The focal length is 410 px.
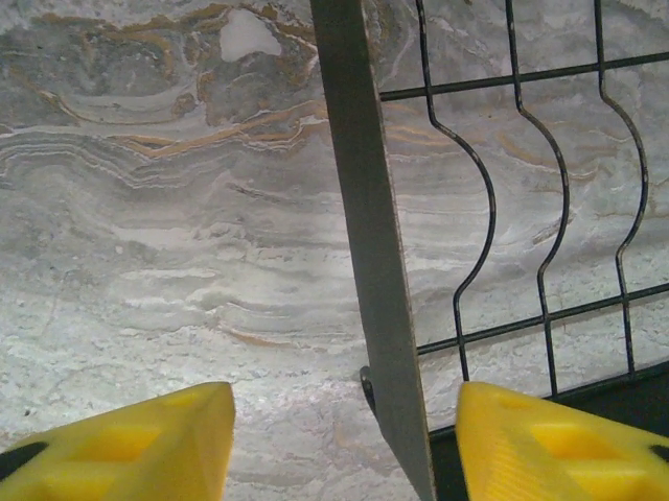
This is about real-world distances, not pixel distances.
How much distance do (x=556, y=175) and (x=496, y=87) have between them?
4.7cm

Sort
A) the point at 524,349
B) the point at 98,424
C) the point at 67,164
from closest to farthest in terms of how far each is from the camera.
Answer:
the point at 98,424 → the point at 67,164 → the point at 524,349

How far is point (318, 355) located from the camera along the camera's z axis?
165 mm

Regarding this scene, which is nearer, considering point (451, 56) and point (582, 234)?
point (451, 56)

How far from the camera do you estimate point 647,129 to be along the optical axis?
18.5 centimetres

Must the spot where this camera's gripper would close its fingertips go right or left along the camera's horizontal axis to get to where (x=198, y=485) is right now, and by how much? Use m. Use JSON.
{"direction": "left", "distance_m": 0.027}

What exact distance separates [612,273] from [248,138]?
0.173m

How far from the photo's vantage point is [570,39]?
173mm

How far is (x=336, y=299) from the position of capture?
0.164 meters

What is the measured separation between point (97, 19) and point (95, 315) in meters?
0.103

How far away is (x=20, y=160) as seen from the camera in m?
0.138

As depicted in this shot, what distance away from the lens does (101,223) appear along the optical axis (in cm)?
14.5

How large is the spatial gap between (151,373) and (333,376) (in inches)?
2.76

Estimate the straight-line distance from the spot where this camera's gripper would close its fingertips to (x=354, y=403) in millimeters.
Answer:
83

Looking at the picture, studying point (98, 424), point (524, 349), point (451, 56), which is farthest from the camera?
point (524, 349)

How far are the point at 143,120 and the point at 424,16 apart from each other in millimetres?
114

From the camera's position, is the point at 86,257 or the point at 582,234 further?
the point at 582,234

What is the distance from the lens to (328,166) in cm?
15.8

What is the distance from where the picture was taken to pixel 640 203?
0.617ft

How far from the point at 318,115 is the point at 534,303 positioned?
0.124 metres

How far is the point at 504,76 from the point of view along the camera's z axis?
169 mm

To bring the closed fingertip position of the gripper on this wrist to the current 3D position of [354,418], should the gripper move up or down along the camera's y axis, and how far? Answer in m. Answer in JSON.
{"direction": "down", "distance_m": 0.035}

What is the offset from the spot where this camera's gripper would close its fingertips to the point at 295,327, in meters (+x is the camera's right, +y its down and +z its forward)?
(-0.019, -0.005, 0.069)

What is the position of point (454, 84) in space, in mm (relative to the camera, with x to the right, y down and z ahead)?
(46, -68, 165)

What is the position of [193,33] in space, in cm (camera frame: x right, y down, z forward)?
(-5.2, -7.7, 14.4)

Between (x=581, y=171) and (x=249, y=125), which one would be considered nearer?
(x=249, y=125)

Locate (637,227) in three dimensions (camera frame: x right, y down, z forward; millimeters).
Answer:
(139, -11, 189)
